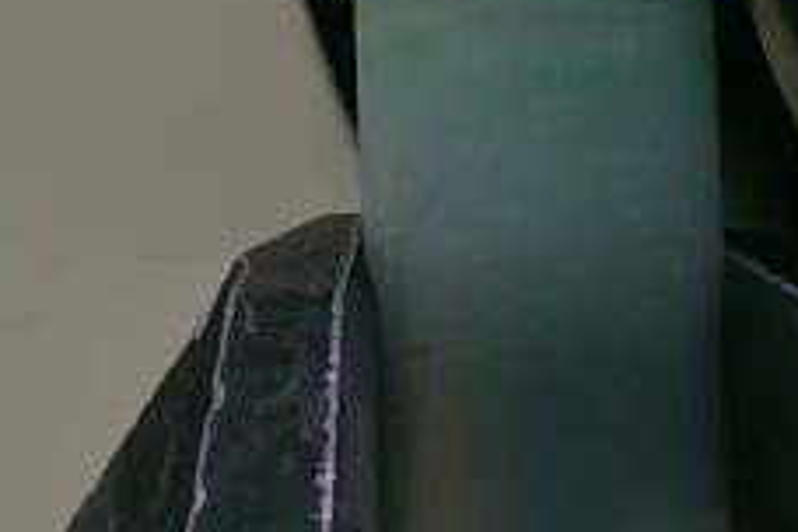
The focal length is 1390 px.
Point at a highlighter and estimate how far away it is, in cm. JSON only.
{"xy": [533, 155], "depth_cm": 8.6}
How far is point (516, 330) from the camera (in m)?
0.09
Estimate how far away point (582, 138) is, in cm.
8.6
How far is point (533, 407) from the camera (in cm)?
8.5
